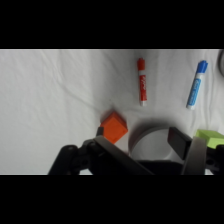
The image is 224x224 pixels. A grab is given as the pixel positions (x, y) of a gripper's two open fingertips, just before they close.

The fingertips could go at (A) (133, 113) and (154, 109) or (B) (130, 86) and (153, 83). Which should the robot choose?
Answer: B

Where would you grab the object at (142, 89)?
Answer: [[135, 84], [149, 82]]

